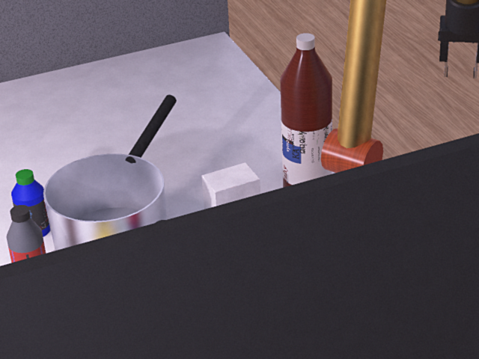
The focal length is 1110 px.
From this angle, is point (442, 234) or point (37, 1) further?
point (37, 1)

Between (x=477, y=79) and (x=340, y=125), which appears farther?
(x=477, y=79)

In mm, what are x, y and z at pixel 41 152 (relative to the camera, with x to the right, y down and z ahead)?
(-384, -52, 2152)

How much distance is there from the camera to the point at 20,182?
73.64 inches

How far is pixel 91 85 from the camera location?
2.363 m

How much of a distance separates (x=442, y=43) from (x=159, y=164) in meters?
0.571

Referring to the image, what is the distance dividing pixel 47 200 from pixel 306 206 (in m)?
0.827

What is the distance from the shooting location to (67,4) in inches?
92.85

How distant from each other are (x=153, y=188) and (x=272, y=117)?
1.298ft

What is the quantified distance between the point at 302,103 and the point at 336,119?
2113 millimetres

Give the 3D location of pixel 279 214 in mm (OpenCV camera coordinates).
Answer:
(40, 35, 1111)

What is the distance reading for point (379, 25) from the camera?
167.2 cm

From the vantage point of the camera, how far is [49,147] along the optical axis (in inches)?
85.27

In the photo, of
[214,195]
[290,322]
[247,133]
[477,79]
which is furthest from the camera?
[477,79]

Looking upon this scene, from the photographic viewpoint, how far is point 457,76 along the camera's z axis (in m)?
4.159

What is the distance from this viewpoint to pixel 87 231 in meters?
1.774

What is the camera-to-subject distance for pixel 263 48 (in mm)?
4412

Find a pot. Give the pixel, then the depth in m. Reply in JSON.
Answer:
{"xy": [107, 191], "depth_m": 1.964}
